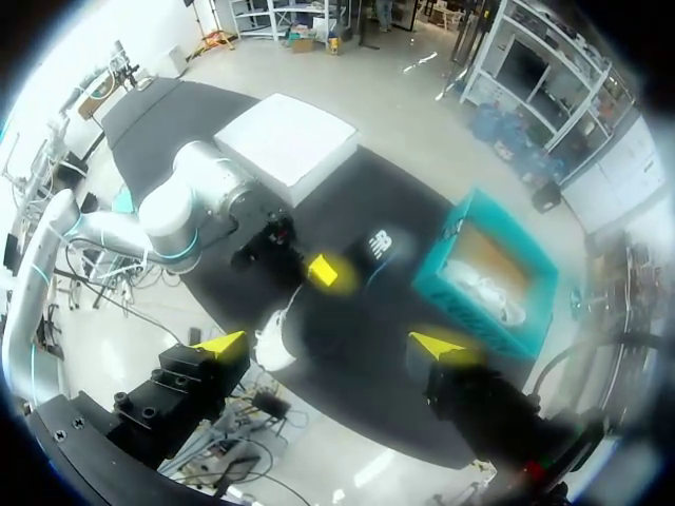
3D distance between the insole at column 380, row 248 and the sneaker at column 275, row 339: 1.0ft.
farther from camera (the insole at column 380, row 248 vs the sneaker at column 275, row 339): The sneaker.
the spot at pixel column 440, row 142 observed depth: 5.5ft.
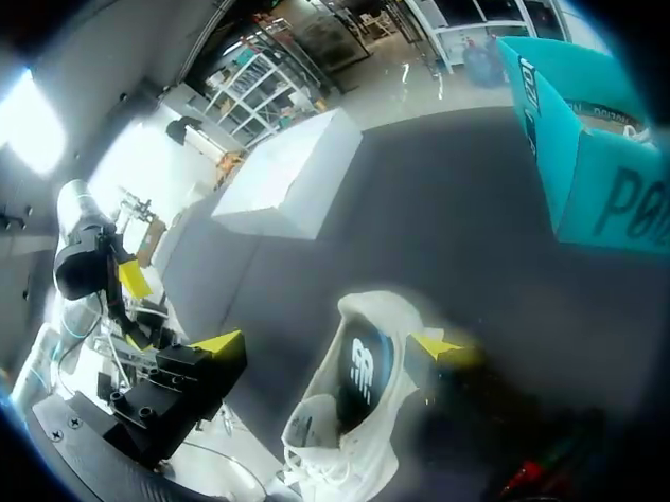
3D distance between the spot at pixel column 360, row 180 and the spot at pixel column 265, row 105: 13.5ft.
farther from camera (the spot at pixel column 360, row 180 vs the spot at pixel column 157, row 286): The spot at pixel column 157, row 286.
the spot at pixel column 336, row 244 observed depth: 1.2ft.
